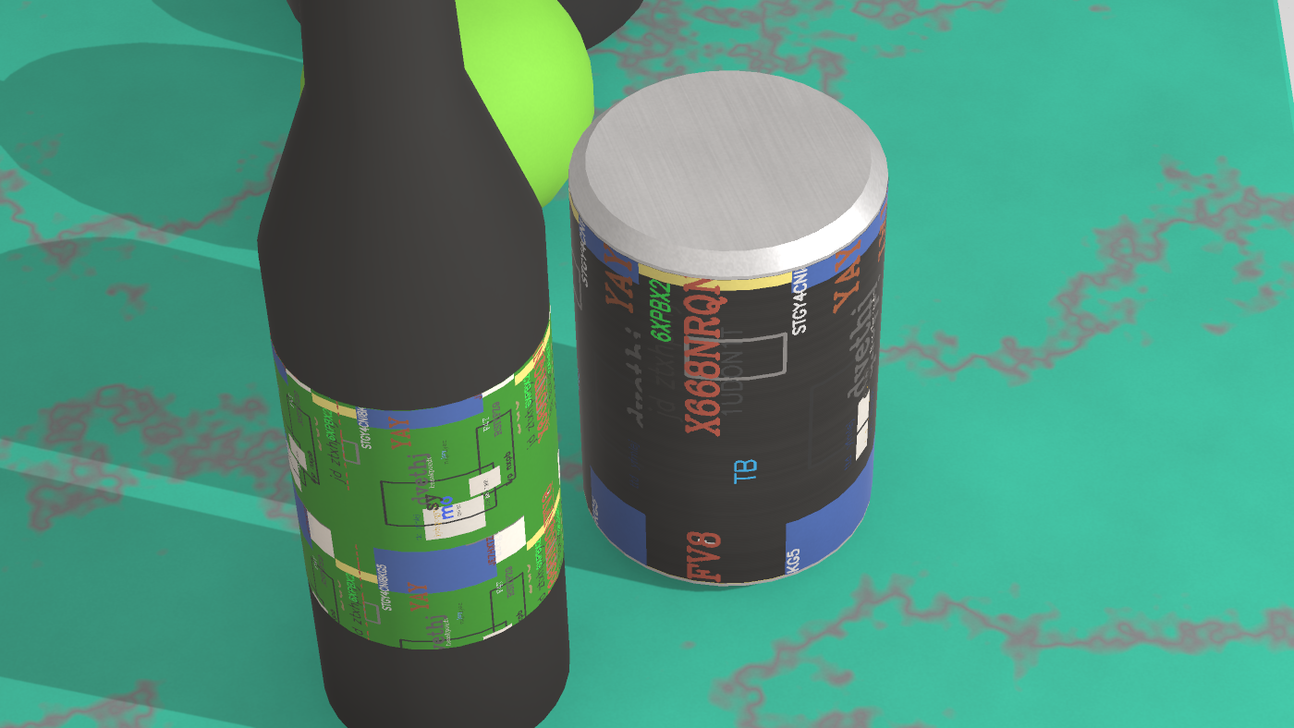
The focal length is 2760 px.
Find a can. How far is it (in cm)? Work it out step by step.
Position in the image: (727, 323)
Edges: (728, 70), (728, 585)
Apparent size = 585 - 70 = 515 px
True size ≈ 12.6 cm
Distance = focal length * true size / apparent size = 2760 * 12.6 / 515 = 67.5 cm
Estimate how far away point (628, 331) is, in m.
0.63
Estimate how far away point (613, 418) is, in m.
0.66
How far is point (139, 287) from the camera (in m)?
0.77
